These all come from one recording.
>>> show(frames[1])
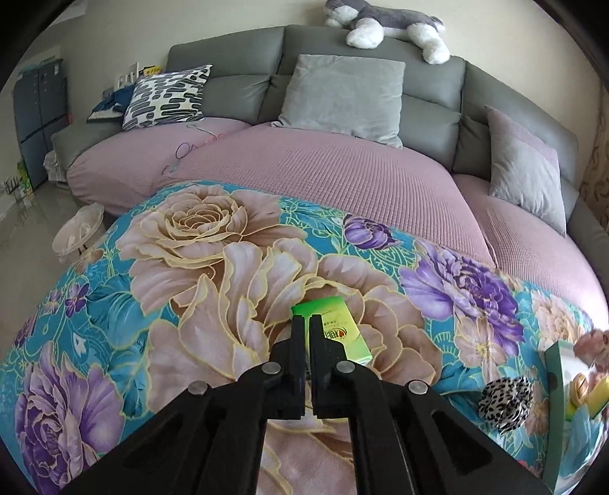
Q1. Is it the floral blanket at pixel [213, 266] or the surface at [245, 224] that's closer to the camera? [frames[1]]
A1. The floral blanket at pixel [213, 266]

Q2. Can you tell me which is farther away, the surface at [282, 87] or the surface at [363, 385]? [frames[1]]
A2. The surface at [282, 87]

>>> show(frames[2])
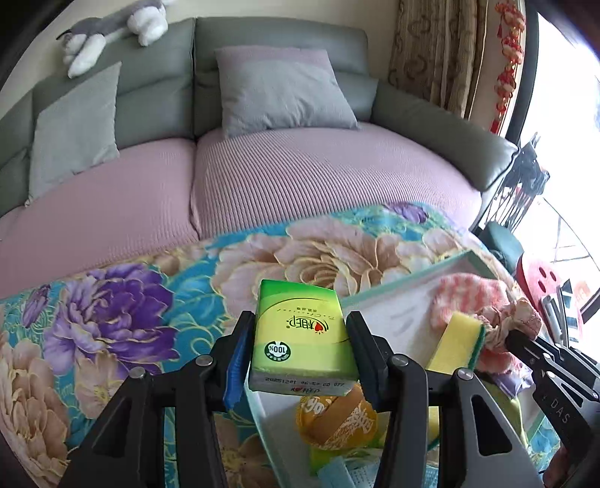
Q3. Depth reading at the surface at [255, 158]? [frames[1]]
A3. 45.7 cm

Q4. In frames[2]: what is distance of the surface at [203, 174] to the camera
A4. 43.4 cm

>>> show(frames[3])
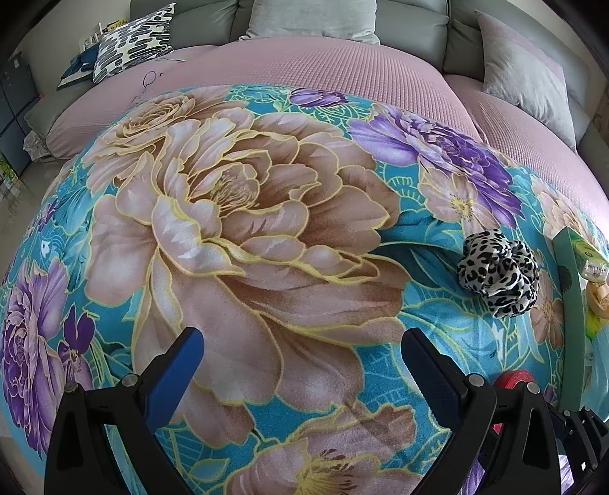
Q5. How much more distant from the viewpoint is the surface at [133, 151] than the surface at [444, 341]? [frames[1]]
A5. 35.3 cm

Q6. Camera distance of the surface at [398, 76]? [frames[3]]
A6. 32.7 cm

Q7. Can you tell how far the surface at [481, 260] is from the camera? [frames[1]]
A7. 32.0 cm

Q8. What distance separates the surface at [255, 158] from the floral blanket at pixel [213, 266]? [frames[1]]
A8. 32.1 cm

